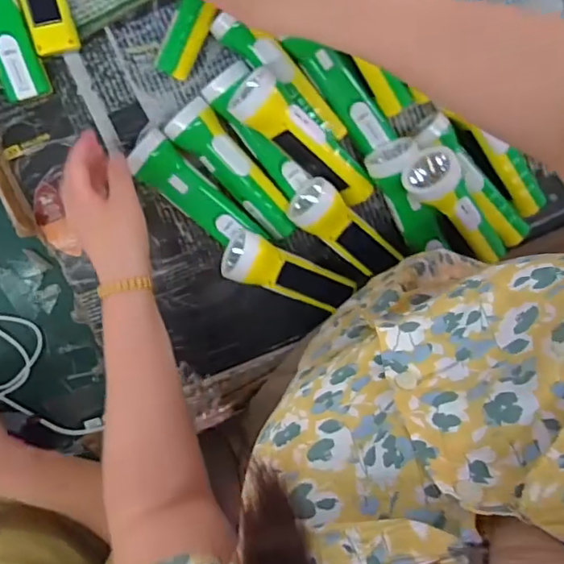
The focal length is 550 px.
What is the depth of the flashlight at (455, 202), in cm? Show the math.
Endpoints: (410, 162), (506, 251)
Actual span ~ 13.8 cm
Apparent span = sqrt((506 - 410)**2 + (251 - 162)**2) = 131 px
Depth = focal length * actual span / apparent span = 550 * 13.8 / 131 = 57.9 cm
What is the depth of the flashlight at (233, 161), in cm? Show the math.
Endpoints: (178, 111), (294, 228)
Actual span ~ 17.6 cm
Apparent span = sqrt((294 - 178)**2 + (228 - 111)**2) = 165 px
Depth = focal length * actual span / apparent span = 550 * 17.6 / 165 = 58.7 cm
